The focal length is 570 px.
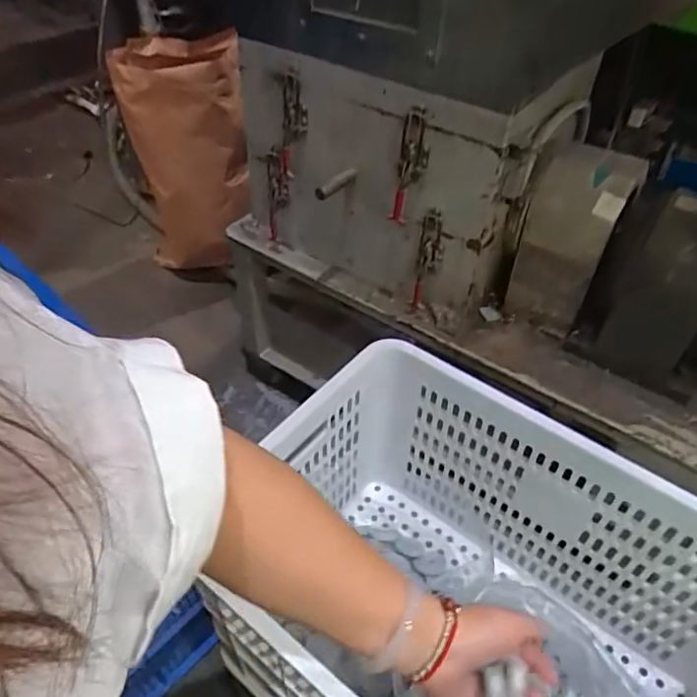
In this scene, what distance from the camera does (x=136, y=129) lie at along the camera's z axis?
1.470 m

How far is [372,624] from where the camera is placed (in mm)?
366

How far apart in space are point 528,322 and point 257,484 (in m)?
0.790

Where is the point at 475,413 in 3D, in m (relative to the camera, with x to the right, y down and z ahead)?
(0.157, 0.081, 0.706)

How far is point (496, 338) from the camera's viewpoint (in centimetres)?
99.8

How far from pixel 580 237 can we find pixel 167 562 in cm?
84.9

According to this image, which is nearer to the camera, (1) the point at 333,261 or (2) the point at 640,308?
(2) the point at 640,308

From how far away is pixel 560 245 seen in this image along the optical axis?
92.6 cm

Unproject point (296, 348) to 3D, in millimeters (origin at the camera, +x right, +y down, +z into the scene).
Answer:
(-148, 1, 1626)

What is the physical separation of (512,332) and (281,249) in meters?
0.471

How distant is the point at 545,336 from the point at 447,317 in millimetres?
193

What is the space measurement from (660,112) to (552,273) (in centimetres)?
90.6

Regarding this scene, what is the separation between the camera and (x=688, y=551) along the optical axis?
616 mm

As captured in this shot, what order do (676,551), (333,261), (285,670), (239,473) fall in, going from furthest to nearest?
(333,261) → (676,551) → (285,670) → (239,473)

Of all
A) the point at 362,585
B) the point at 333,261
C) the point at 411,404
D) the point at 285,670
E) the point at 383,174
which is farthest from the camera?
the point at 333,261

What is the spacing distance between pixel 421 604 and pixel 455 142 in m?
0.706

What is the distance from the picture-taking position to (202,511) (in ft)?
0.761

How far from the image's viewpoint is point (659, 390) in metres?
0.920

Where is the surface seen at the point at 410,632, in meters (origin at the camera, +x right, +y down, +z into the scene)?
(0.041, 0.191, 0.382)

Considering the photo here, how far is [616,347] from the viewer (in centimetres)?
93.1

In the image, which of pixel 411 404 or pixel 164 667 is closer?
pixel 411 404

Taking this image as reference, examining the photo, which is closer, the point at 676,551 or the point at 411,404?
the point at 676,551

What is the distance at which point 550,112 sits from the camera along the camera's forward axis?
0.907 m
